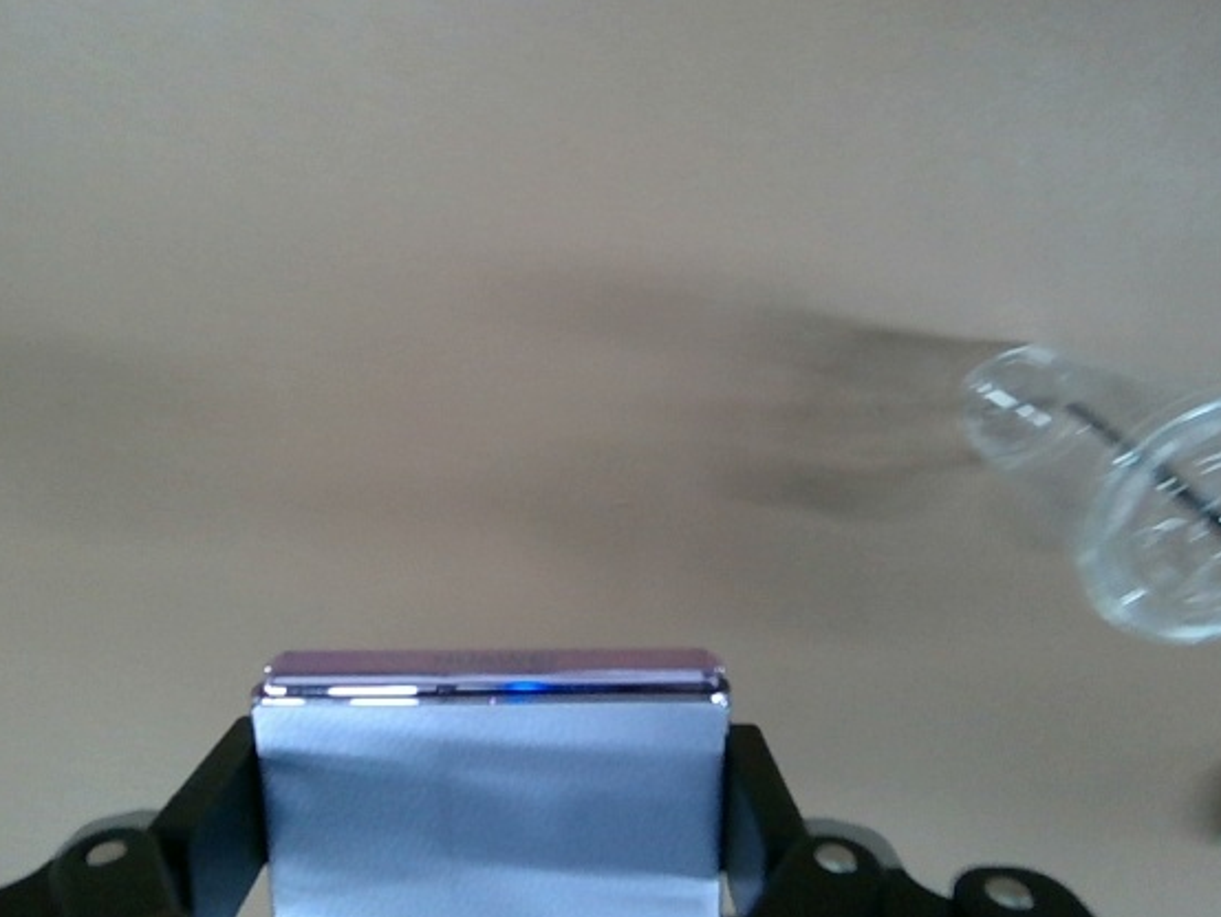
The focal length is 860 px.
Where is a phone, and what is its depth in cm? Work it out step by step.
Pixel: (477, 807)
Endpoints: (265, 807), (719, 807)
Size in the image = 719 − 265 = 454 px
Actual size ≈ 7.4 cm
Depth = focal length × actual size ÷ size in the image = 860 × 7.4 ÷ 454 = 14.0 cm
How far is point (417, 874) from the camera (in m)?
0.14
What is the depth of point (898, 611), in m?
0.48
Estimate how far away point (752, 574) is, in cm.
46.6
